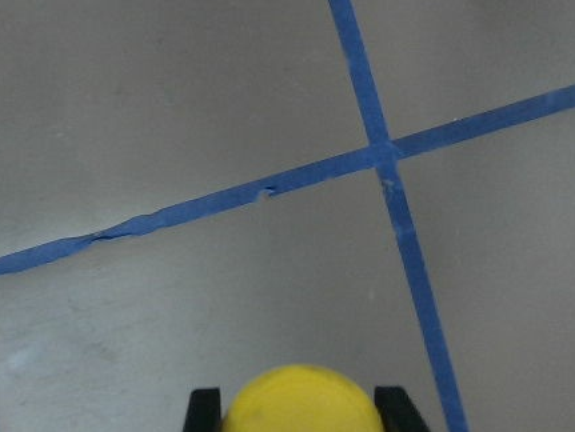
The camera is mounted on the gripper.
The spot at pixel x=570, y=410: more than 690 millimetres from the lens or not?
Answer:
No.
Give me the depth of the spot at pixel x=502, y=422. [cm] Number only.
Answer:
31.8
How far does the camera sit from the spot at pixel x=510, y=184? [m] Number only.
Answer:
0.301
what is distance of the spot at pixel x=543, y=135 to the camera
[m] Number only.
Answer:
0.298
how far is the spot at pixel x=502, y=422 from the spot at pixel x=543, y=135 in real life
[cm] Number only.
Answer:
14.3
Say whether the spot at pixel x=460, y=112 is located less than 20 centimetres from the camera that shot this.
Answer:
No.
